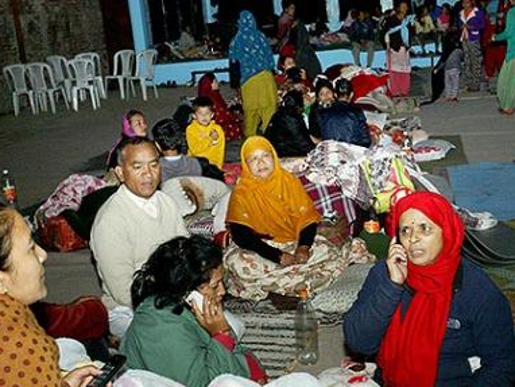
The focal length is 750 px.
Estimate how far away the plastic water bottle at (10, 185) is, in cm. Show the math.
Endpoints: (4, 169), (13, 205)
Physical size ≈ 33.6 cm
Size in the image = √((13 - 4)² + (205 - 169)²) = 37 px
Depth = focal length · physical size / size in the image = 750 · 33.6 / 37 = 681.1 cm
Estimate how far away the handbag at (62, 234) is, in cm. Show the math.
Endpoints: (39, 241), (86, 241)
Physical size ≈ 38.7 cm
Size in the image = 86 - 39 = 47 px
Depth = focal length · physical size / size in the image = 750 · 38.7 / 47 = 617.6 cm
